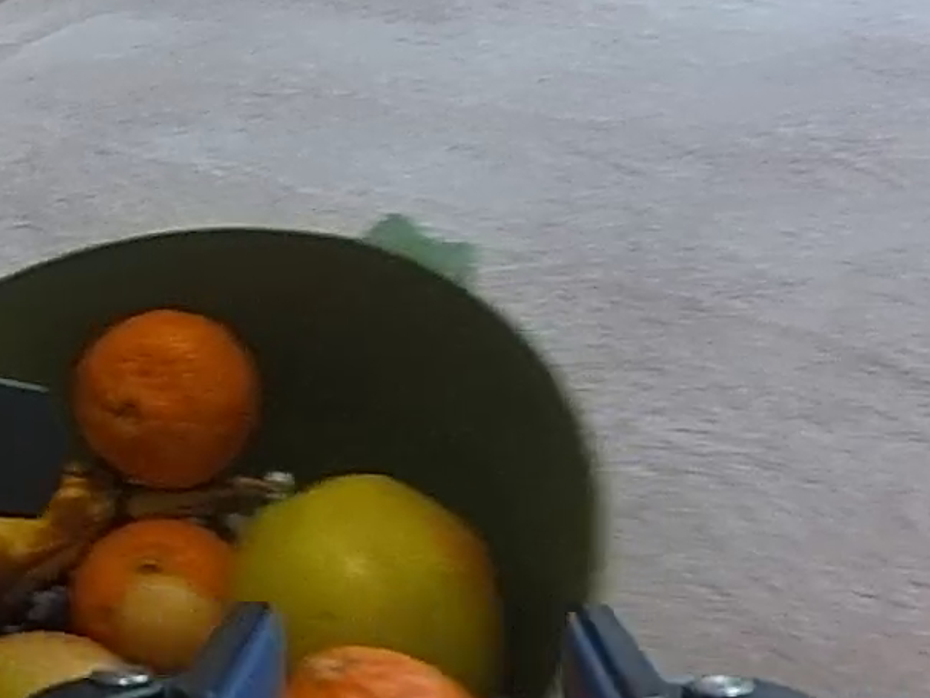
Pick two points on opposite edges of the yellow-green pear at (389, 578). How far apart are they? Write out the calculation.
Physical span ≈ 5.7 cm
Opposite edges: (236, 552), (499, 598)
Span in the image = sqrt((499 - 236)^2 + (598 - 552)^2) = 267 px
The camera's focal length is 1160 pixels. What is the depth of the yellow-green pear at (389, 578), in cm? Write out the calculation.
Depth = focal length * physical span / span in the image = 1160 * 5.7 / 267 = 24.8 cm
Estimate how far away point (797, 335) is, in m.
0.350
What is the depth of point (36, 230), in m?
0.431
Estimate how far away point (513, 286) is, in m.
0.382
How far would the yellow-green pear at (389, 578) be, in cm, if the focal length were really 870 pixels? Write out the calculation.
Depth = focal length * physical span / span in the image = 870 * 5.7 / 267 = 18.6 cm
